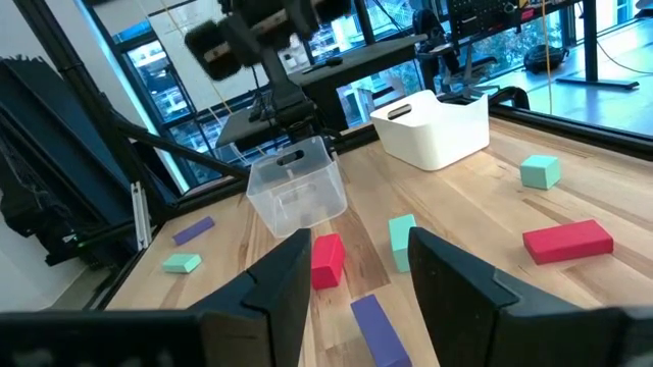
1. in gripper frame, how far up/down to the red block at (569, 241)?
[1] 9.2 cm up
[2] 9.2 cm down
2
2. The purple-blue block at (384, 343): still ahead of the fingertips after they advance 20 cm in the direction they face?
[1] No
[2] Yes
1
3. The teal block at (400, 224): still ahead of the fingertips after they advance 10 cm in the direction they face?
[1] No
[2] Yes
2
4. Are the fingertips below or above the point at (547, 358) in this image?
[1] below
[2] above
2
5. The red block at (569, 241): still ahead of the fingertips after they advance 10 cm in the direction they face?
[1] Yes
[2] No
1
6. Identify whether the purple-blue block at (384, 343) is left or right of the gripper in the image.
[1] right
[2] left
1
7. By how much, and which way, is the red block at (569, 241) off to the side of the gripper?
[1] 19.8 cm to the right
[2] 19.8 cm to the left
1
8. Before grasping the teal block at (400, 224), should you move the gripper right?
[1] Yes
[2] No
1
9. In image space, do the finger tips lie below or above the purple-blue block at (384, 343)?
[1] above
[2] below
1
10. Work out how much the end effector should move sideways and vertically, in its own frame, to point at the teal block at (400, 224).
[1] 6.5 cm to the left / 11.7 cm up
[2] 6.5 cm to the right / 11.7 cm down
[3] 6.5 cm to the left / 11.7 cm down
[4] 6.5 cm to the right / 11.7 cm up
2
